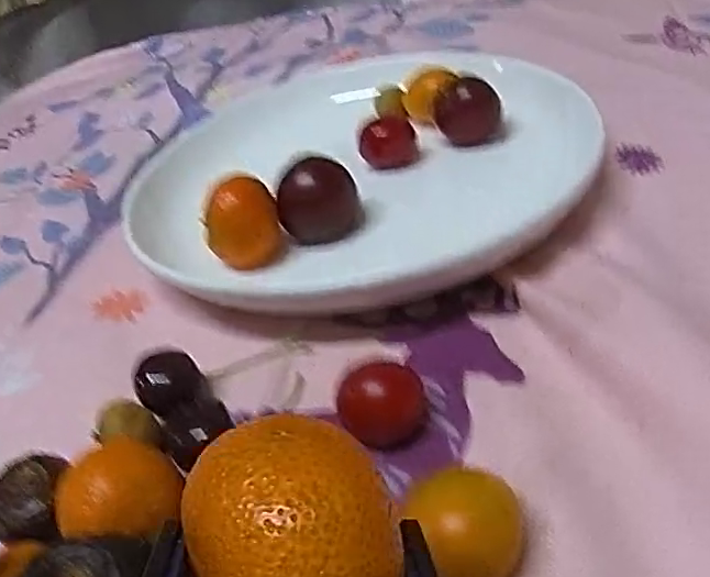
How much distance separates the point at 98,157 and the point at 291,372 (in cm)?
34.0

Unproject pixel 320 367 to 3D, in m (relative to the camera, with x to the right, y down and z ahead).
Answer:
(-0.014, 0.032, 0.270)

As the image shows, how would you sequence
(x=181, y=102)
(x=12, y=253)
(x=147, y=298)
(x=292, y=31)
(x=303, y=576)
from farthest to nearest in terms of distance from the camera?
1. (x=292, y=31)
2. (x=181, y=102)
3. (x=12, y=253)
4. (x=147, y=298)
5. (x=303, y=576)

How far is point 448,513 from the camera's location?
0.560 ft

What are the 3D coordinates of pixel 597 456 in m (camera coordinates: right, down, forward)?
(0.080, 0.053, 0.206)

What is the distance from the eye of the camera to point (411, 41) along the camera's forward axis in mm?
534

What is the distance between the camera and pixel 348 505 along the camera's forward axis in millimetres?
99

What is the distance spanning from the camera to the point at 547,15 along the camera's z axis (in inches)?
20.86

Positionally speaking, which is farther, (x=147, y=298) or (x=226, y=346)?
(x=147, y=298)

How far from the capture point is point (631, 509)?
0.187 m

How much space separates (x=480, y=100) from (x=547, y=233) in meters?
0.119

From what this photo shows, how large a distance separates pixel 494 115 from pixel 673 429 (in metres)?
0.218

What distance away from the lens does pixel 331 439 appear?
0.356 ft

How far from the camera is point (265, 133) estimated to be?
0.440 metres

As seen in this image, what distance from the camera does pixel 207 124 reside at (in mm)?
431

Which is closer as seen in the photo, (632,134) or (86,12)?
(632,134)

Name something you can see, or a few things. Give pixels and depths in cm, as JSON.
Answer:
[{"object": "big orange", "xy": [290, 544], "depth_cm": 9.4}]

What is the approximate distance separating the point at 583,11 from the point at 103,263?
0.438m
